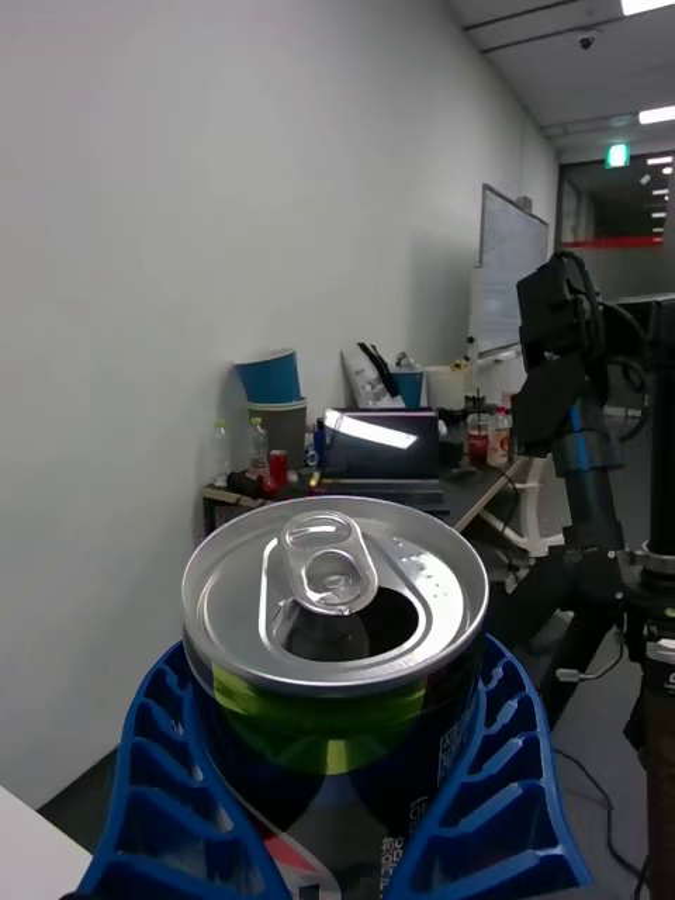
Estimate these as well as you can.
Width across the light blue bin at column 277, row 376, please. Tell me briefly. Around 0.17 m, I'd say.
What's the depth to the light blue bin at column 277, row 376? Tell me briefly. It's 1.73 m away.
